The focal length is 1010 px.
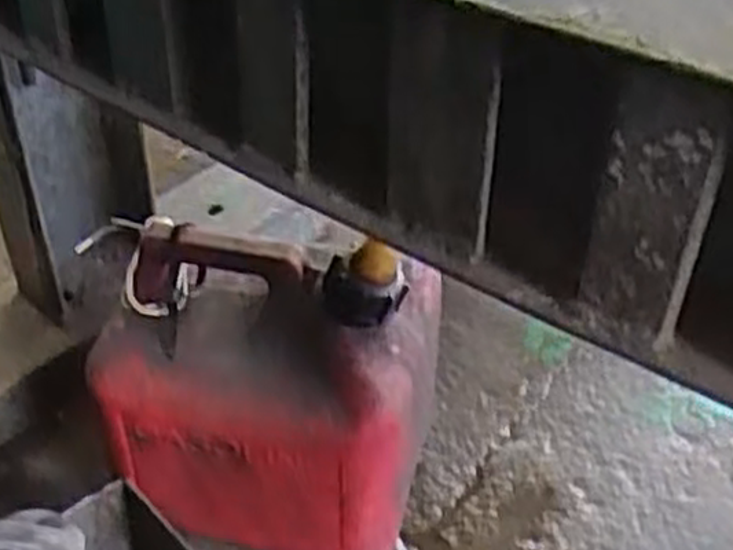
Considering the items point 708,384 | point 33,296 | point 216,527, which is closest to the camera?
point 708,384

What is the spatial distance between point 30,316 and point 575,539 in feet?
1.816

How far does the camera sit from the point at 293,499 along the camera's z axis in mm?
732

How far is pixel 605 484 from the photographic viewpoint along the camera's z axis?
88.4 cm

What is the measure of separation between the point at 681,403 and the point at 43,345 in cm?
60.4

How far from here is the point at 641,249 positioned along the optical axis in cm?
39.2

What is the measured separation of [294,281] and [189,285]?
0.095m

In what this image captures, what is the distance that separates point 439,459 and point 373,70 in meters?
0.517

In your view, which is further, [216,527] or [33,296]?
[33,296]

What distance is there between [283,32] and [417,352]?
0.317m

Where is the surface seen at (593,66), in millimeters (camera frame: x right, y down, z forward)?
(95, -87, 448)

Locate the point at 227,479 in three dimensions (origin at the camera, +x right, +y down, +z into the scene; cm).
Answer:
(-10.4, 15.4, 74.3)

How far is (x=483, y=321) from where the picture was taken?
3.419 feet

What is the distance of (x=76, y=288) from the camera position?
98.9cm

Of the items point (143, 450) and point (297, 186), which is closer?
point (297, 186)

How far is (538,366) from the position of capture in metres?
1.003

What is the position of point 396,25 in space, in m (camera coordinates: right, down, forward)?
(0.012, -0.102, 0.431)

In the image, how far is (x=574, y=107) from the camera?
1.620 ft

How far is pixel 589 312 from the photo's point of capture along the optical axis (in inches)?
16.72

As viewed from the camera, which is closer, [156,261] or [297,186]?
[297,186]

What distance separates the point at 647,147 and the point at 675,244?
38 mm

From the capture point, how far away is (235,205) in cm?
110.1

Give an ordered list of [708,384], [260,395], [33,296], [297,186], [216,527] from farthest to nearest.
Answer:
[33,296]
[216,527]
[260,395]
[297,186]
[708,384]
